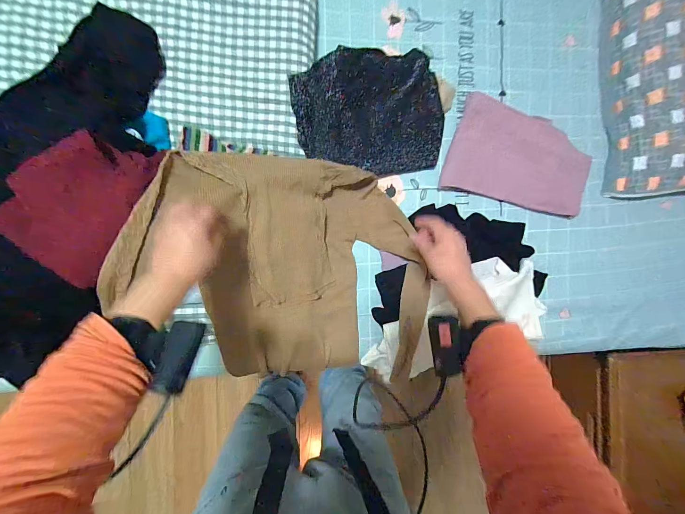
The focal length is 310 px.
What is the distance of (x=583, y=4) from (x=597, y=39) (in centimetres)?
8.9

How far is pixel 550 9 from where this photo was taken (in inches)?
27.51

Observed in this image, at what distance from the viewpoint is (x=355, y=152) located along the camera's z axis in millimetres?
568

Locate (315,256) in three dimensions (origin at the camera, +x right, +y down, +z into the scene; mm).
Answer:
(-51, 0, 582)

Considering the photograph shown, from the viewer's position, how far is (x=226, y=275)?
0.51 meters

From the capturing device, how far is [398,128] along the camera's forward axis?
0.57 m

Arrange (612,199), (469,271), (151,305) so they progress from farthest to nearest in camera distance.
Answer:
(612,199) → (469,271) → (151,305)

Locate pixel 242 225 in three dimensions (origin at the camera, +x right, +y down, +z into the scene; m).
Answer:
(-0.163, -0.051, 0.505)

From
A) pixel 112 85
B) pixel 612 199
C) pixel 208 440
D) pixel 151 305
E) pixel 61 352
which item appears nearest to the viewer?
pixel 61 352

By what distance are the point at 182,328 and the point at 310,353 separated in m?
0.34

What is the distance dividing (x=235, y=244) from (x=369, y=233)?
0.26 metres

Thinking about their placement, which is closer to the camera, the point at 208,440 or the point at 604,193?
the point at 604,193

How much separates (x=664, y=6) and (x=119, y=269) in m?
1.14

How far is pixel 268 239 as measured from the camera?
0.53 meters

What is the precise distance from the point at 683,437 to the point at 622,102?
832mm

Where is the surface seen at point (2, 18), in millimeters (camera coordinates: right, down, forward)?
(-536, -374, 487)

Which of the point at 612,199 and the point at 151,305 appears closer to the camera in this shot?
the point at 151,305

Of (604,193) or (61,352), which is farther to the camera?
(604,193)

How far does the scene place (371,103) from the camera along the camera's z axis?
0.55 meters

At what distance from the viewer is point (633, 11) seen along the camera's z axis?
66.2cm

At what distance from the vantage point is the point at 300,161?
0.54 metres

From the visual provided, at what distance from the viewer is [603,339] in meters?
0.73

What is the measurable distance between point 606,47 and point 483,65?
12.02 inches
